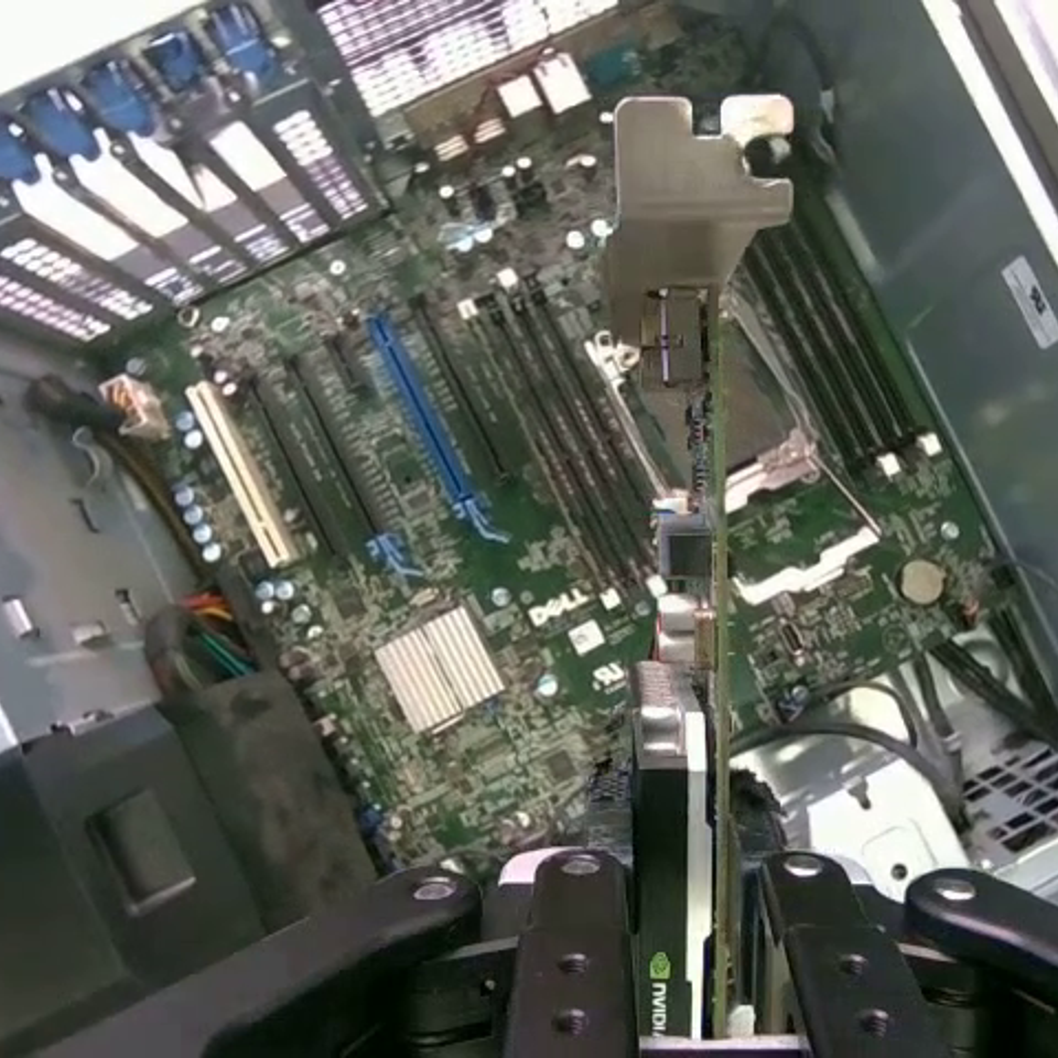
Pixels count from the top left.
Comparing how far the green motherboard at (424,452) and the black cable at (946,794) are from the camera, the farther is the green motherboard.
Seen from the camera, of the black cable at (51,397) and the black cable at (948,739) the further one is the black cable at (948,739).
